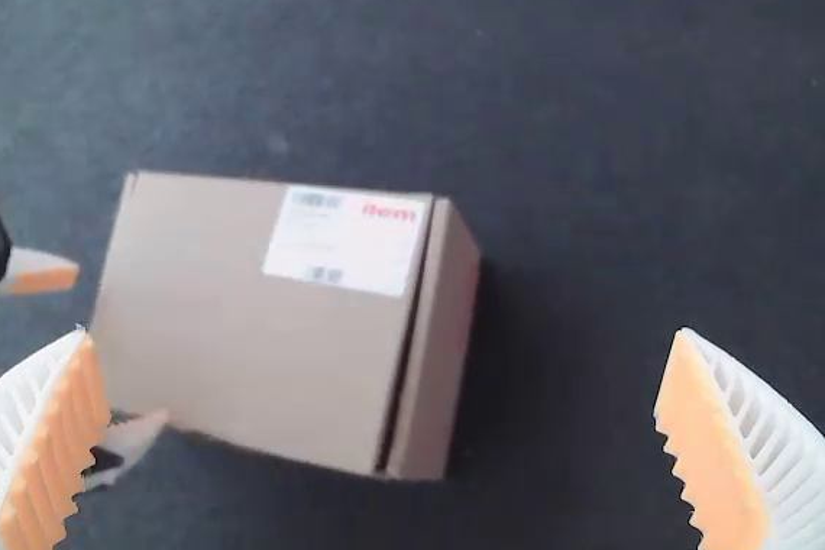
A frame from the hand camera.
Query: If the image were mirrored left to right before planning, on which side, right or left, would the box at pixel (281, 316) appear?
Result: right
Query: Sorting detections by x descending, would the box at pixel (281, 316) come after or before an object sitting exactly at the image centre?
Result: after
